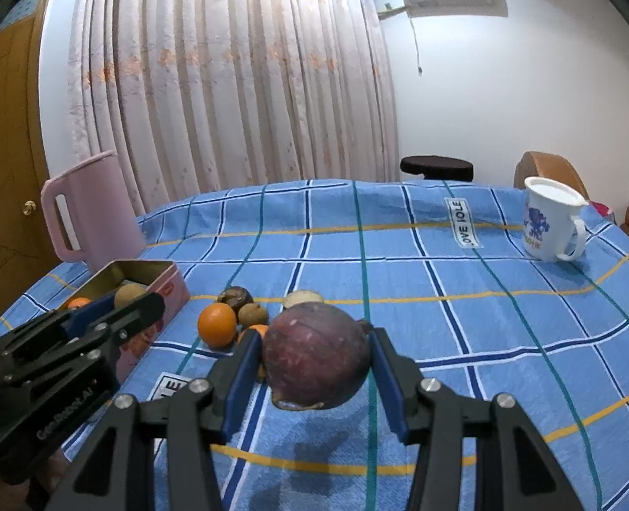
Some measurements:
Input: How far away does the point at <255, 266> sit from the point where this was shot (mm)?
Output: Around 329 millimeters
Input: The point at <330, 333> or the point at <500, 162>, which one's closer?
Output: The point at <330, 333>
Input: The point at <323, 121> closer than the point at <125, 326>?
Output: No
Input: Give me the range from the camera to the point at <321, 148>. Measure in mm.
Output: Around 1637 millimeters
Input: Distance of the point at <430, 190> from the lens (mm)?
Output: Around 372 millimeters
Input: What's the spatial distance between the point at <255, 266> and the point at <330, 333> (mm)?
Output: Around 246 millimeters
